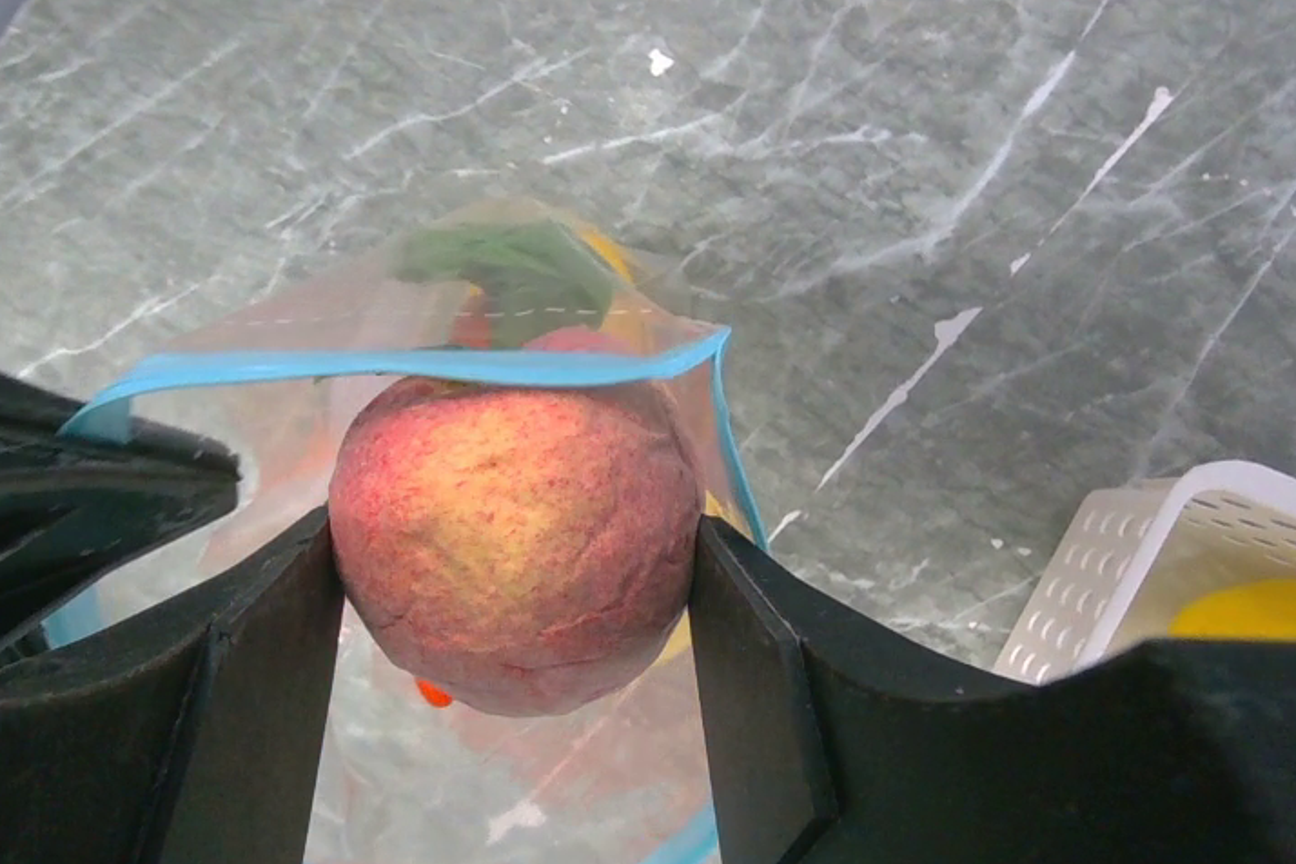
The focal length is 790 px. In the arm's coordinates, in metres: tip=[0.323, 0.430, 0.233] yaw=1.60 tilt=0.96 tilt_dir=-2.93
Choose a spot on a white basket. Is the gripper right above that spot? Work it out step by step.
White basket: pixel (1128, 538)
Where the gripper would land: (526, 529)
Error right in the image ~ 0.162 m
Error up in the image ~ -0.010 m
Image right, in the arm's axes = (cos(yaw), sin(yaw)) = (cos(1.60), sin(1.60)) = (-0.029, 1.000)
Image up, in the arm's axes = (-sin(yaw), cos(yaw)) = (-1.000, -0.029)
Move = error right * image right + error up * image up = 0.162 * (-0.029, 1.000) + (-0.010) * (-1.000, -0.029) = (0.005, 0.162) m
New position = tip + move = (0.323, 0.430) + (0.005, 0.162) = (0.328, 0.592) m
Distance to move = sqrt(0.005**2 + 0.162**2) = 0.162 m
Lined up (within 0.02 m)? 0.162 >= 0.02, so no
